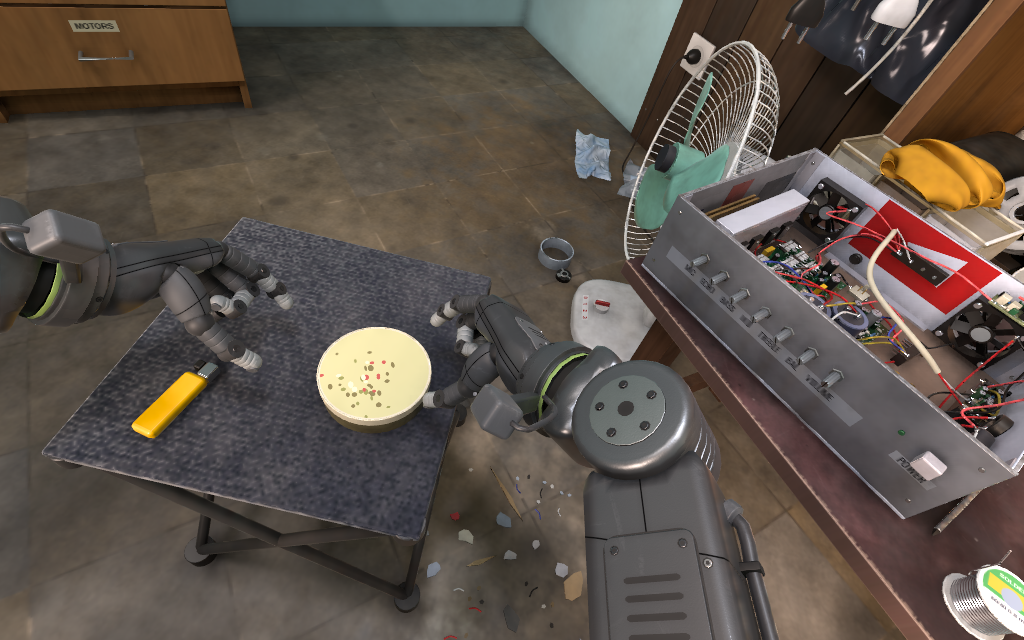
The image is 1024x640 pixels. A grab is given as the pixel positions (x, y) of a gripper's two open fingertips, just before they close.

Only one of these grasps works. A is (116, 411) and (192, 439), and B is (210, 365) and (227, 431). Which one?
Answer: A

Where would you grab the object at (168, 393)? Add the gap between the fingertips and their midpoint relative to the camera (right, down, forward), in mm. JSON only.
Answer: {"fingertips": [[158, 390], [202, 409]], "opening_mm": 43, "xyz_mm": [-282, 68, 410]}

